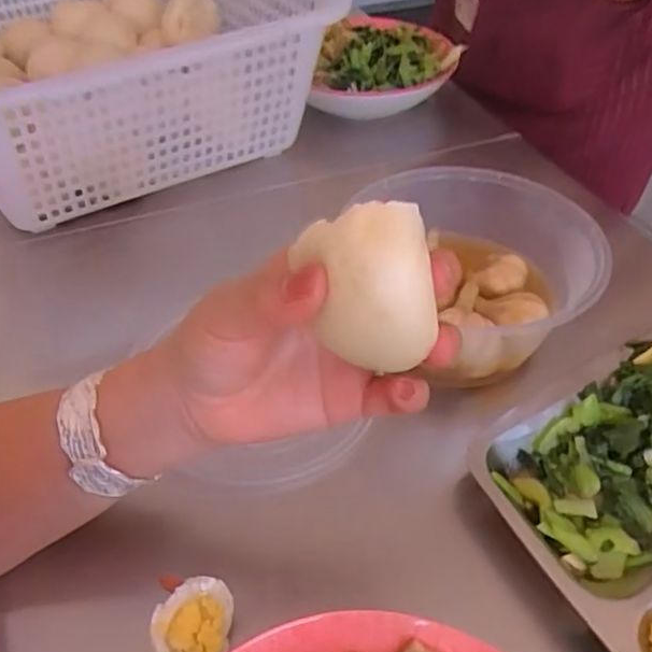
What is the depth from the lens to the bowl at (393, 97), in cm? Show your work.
Opposite edges: (316, 71), (455, 71)
True span across the line of sight ≈ 14.8 cm
Span in pixels = 455 − 316 = 139 px
Focal length ≈ 630 px
Depth = focal length × true span ÷ span in pixels = 630 × 14.8 ÷ 139 = 67.1 cm
